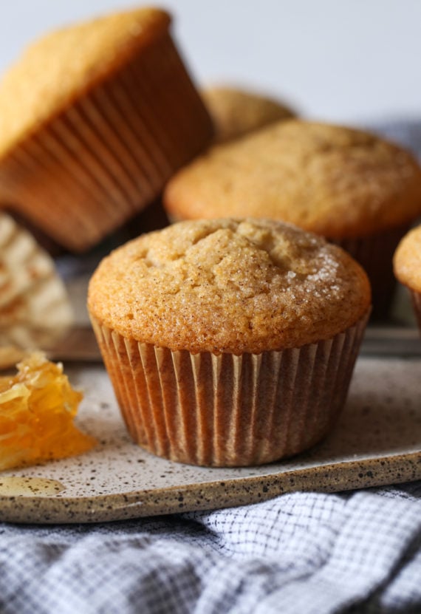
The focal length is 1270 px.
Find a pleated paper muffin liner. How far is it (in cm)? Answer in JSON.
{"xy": [230, 398], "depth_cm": 33.6}
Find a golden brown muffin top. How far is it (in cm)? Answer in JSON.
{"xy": [230, 287], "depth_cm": 33.2}
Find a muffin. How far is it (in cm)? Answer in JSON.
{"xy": [230, 338], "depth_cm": 32.4}
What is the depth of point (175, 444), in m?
0.348
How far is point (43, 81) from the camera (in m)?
0.440
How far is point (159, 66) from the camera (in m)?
0.449
